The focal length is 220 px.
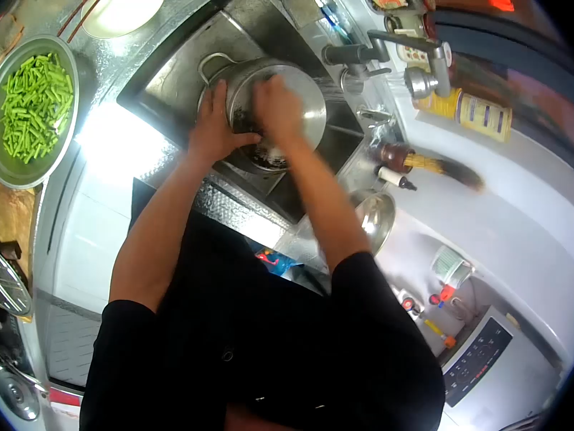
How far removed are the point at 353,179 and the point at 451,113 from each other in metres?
0.393

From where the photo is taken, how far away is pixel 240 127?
404 millimetres

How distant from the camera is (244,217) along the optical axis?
525 millimetres

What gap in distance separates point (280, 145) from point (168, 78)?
349mm

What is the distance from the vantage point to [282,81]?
1.162 feet

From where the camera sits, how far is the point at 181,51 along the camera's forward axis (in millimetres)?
390

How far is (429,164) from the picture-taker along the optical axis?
1.998ft

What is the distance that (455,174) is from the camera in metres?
0.550

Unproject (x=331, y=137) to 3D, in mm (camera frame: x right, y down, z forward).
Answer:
(202, -347, 930)

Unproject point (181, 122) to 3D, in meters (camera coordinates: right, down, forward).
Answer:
(-0.275, -0.245, 0.495)

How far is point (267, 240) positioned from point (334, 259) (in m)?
0.281

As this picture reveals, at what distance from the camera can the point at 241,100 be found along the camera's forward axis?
14.82 inches

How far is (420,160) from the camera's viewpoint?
621mm

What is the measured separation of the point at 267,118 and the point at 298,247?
1.431 feet

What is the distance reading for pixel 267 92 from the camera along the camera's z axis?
1.168 ft

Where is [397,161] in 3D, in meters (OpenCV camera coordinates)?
(0.372, -0.176, 0.657)
